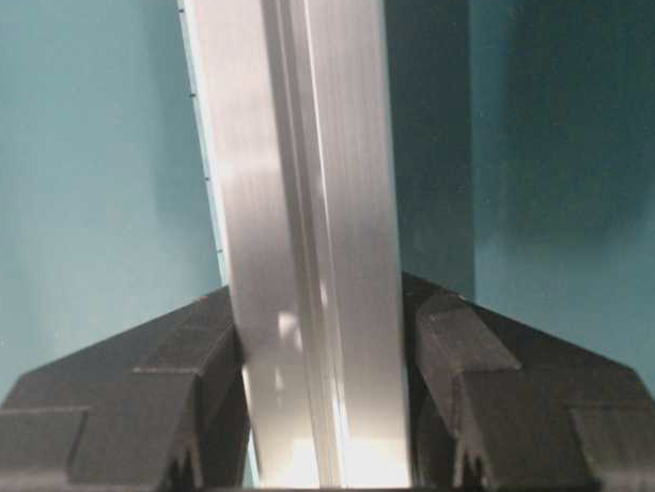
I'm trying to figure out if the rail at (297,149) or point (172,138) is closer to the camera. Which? the rail at (297,149)
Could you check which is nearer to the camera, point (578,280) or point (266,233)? point (266,233)
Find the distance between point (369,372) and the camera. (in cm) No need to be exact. 12 centimeters
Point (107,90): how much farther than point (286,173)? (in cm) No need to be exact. 5 centimeters
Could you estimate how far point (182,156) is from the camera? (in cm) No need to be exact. 17 centimeters
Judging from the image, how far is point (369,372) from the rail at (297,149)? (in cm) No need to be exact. 4 centimeters
